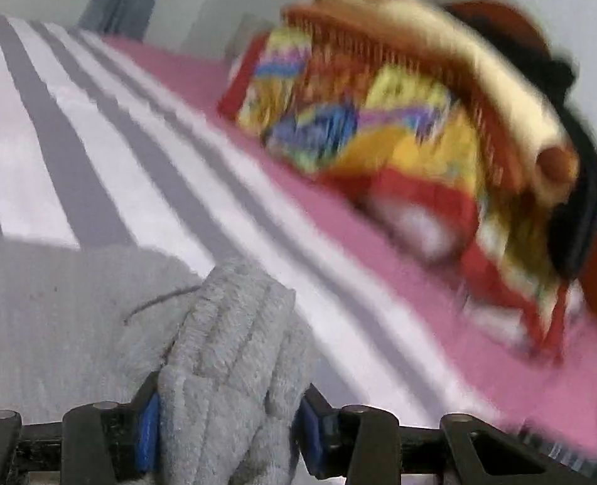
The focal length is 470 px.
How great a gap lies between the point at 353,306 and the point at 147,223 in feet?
0.637

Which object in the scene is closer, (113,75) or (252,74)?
(113,75)

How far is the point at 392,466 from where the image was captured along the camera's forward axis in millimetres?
78

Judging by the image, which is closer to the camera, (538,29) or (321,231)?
(321,231)

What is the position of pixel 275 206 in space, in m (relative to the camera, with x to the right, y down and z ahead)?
(-0.026, -0.042, 0.543)

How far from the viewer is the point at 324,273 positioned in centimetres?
45.0

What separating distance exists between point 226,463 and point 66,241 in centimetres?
23.0

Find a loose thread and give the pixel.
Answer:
(162, 300)

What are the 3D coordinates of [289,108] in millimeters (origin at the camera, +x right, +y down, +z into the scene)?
(-12, -230, 788)

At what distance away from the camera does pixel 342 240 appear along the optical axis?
0.563 meters

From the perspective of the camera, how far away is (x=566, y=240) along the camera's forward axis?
1.872ft

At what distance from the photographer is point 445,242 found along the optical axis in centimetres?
62.5

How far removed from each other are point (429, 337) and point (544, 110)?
1.262 ft

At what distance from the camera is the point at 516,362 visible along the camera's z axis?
1.804 ft

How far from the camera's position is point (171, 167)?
0.477 metres

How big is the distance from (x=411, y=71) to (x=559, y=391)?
20.37 inches

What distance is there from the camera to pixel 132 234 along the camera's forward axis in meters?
0.336

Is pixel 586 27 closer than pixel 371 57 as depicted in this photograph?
No
